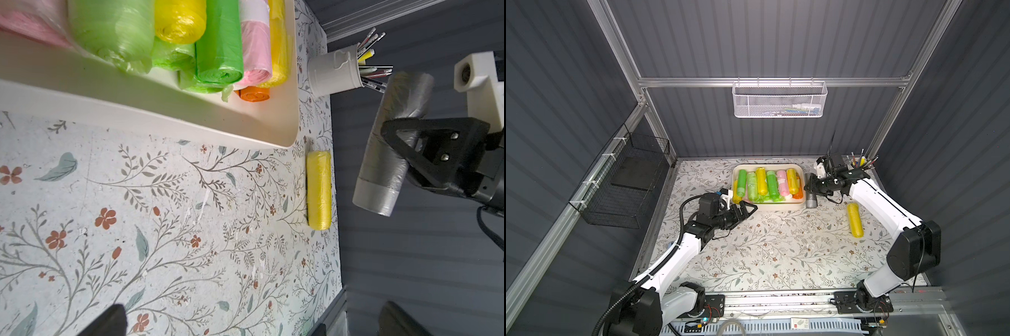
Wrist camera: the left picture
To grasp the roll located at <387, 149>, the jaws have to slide right.
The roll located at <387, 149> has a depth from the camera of 26 cm.
